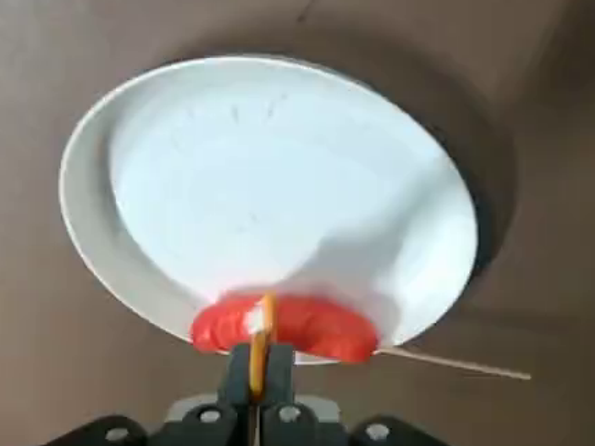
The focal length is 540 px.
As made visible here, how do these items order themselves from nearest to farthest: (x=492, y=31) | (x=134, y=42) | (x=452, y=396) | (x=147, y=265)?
(x=492, y=31), (x=134, y=42), (x=147, y=265), (x=452, y=396)

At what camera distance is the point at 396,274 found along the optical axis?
25.8 cm

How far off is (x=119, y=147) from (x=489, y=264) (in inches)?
6.96

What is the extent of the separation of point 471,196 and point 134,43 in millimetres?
151

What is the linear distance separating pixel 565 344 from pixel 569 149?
12.6 centimetres

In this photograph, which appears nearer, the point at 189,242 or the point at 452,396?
the point at 189,242

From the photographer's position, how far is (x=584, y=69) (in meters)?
0.18

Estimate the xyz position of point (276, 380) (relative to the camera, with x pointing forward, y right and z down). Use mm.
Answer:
(131, -5, 37)

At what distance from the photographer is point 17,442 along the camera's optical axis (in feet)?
1.57

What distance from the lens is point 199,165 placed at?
23.1 centimetres

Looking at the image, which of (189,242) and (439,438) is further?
(439,438)

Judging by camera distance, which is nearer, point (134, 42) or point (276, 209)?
point (134, 42)

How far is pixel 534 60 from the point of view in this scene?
18.3 cm

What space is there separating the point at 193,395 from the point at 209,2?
0.928ft

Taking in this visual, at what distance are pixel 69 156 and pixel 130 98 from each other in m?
0.04

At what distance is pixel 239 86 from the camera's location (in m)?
0.20

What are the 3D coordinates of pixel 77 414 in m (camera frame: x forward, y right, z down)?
(0.424, -0.171, 0.148)

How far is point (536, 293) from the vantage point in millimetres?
262

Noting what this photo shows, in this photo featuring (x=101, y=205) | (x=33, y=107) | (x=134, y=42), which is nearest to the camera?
(x=134, y=42)

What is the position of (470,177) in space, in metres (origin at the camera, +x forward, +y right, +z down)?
(0.221, 0.072, -0.019)

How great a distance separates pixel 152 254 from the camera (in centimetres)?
27.5

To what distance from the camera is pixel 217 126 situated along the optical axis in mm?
215

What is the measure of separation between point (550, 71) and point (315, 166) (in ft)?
0.31
